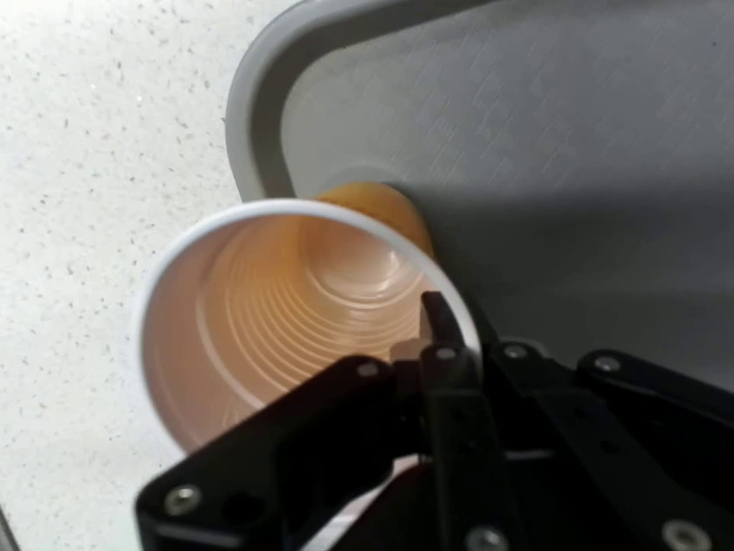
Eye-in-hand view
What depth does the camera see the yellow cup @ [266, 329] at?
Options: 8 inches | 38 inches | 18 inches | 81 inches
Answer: 8 inches
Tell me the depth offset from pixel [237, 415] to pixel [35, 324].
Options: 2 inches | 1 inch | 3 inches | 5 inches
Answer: 5 inches
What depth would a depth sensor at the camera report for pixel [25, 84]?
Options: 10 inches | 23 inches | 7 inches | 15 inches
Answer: 10 inches
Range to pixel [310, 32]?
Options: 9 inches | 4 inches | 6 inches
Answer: 9 inches
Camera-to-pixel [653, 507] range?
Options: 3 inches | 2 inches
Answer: 3 inches
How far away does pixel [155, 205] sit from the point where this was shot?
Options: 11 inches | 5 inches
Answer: 11 inches
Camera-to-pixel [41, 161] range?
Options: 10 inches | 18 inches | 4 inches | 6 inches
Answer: 10 inches
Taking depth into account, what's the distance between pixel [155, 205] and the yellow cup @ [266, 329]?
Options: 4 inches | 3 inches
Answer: 4 inches
